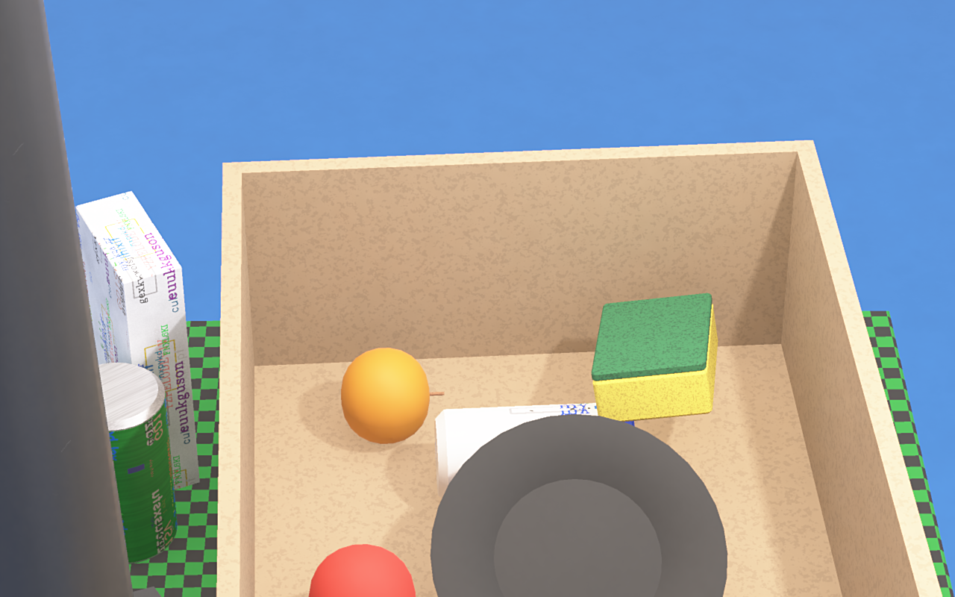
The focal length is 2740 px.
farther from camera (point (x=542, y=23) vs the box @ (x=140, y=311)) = point (x=542, y=23)
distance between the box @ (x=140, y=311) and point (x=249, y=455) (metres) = 0.12
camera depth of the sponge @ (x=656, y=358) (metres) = 1.78
